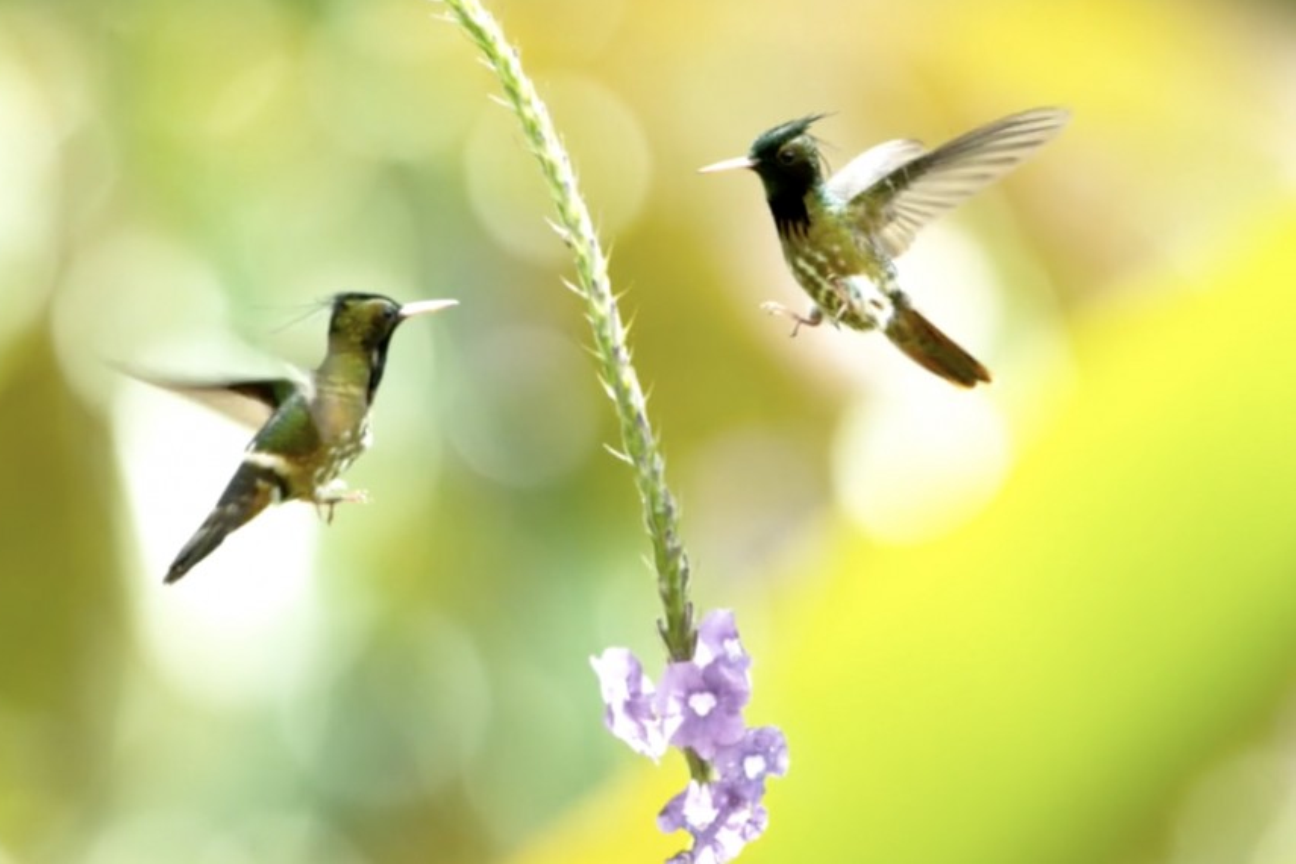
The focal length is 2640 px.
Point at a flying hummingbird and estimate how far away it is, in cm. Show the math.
Location: (879, 220)
Edges: (767, 305), (1067, 117)
Size in the image = √((1067 - 767)² + (305 - 117)²) = 354 px
True size ≈ 6.5 cm
Depth = focal length × true size / size in the image = 2640 × 6.5 / 354 = 48.5 cm
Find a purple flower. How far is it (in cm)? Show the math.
Location: (629, 702)
Edges: (607, 649), (657, 761)
Size in the image = √((657 - 607)² + (761 - 649)²) = 123 px
True size ≈ 2.1 cm
Depth = focal length × true size / size in the image = 2640 × 2.1 / 123 = 45.1 cm
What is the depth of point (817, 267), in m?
0.48
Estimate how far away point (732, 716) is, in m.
0.45
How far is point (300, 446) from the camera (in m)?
0.46
